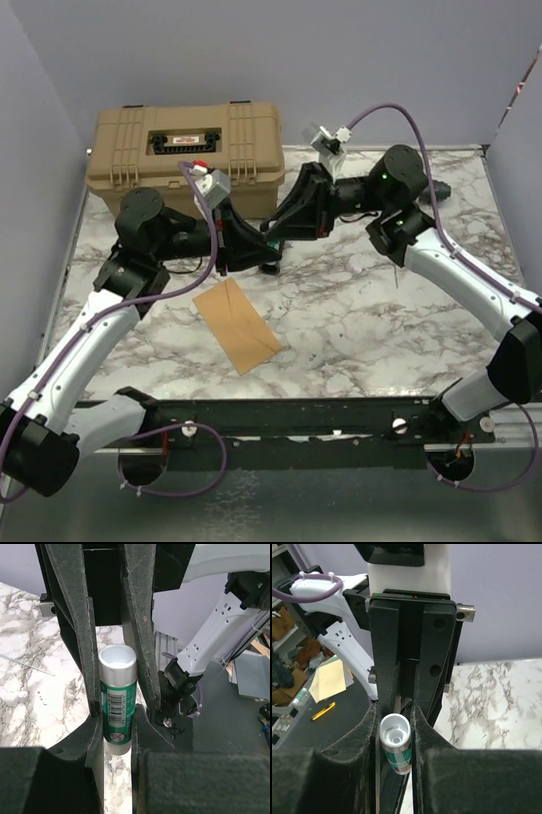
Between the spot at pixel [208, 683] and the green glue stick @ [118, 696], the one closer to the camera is the green glue stick @ [118, 696].
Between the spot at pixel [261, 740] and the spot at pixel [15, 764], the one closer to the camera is the spot at pixel [15, 764].
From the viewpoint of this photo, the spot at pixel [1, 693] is 19.1 inches away.
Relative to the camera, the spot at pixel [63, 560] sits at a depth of 3.8 inches.
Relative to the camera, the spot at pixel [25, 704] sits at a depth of 19.3 inches.
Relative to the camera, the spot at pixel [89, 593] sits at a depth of 5.6 inches.
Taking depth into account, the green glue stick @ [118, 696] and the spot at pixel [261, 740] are 28.9 inches apart.
